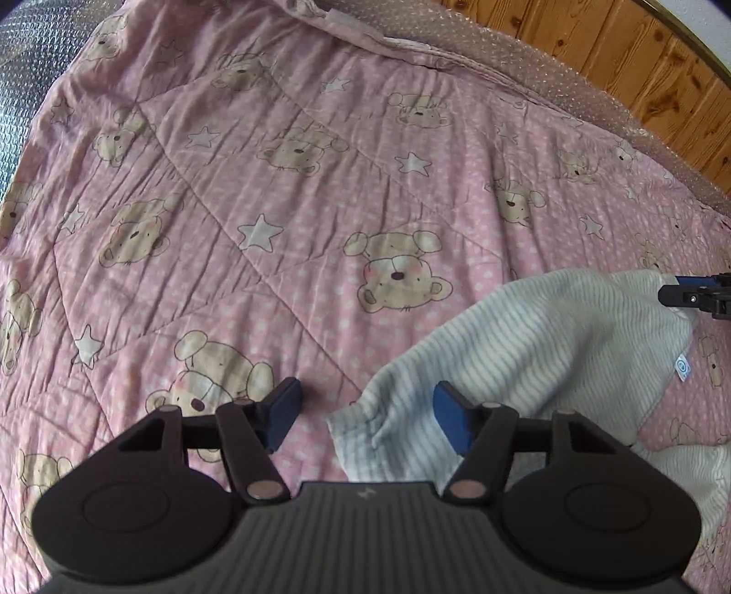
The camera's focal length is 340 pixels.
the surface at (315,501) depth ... 5.6 cm.
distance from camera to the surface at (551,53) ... 26.8 cm.
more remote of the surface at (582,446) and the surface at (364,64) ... The surface at (364,64).
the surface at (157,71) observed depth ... 20.8 cm.
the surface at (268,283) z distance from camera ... 18.1 cm.
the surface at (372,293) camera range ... 18.6 cm.
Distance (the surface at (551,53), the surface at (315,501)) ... 45.5 cm.
